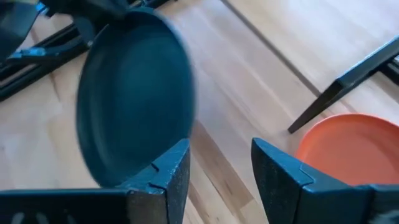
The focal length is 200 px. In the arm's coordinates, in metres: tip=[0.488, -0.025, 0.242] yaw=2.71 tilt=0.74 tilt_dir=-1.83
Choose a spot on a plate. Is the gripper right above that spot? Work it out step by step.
Plate: at (135, 93)
Going straight down, the gripper lands at: (233, 175)
Gap right in the image ≈ -0.101 m
Gap up in the image ≈ 0.079 m
Image right, in the arm's axes = (cos(yaw), sin(yaw)) = (cos(2.71), sin(2.71)) = (-0.908, 0.418)
Image up, in the arm's axes = (-sin(yaw), cos(yaw)) = (-0.418, -0.908)
Move = gap right × image right + gap up × image up = -0.101 × (-0.908, 0.418) + 0.079 × (-0.418, -0.908) = (0.059, -0.114) m
Goal = tip + move = (0.488, -0.025) + (0.059, -0.114) = (0.547, -0.139) m
Length of the move = √(0.059² + (-0.114)²) = 0.128 m
Lined up (within 0.02 m)? 0.128 ≥ 0.02, so no
